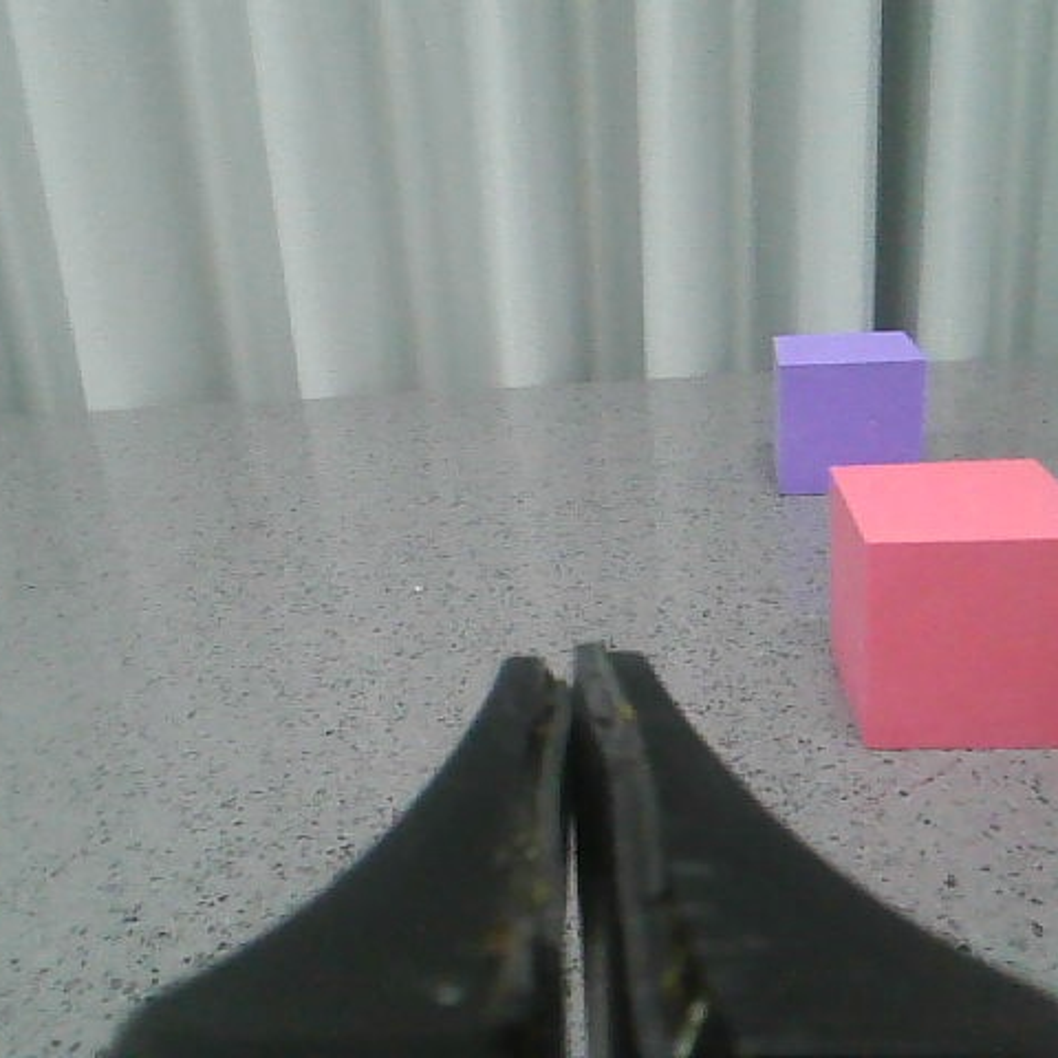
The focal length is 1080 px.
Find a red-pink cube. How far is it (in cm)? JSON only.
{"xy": [970, 567], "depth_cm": 27.2}
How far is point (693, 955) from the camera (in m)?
0.063
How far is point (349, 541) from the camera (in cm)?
46.5
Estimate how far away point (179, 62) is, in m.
0.681
